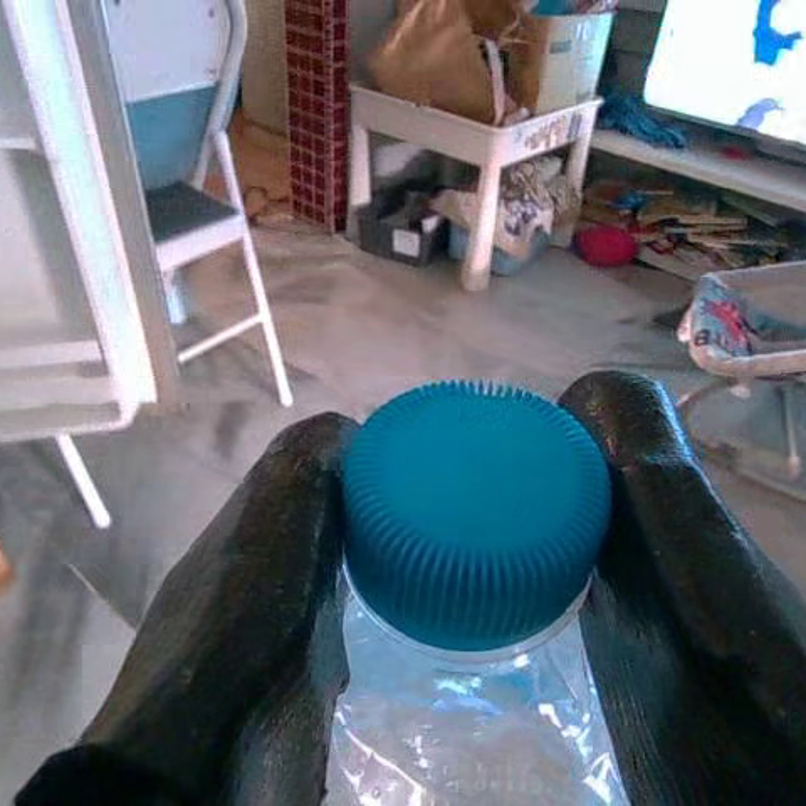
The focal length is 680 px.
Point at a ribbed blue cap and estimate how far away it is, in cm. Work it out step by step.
Pixel: (477, 486)
Endpoints: (477, 382), (477, 650)
Size in pixels = 650 - 382 = 268 px
Real size ~ 3.2 cm
Depth = focal length * real size / size in pixels = 680 * 3.2 / 268 = 8.1 cm
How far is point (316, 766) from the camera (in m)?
0.07
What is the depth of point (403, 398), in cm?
8.5
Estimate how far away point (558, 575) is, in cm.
7.0
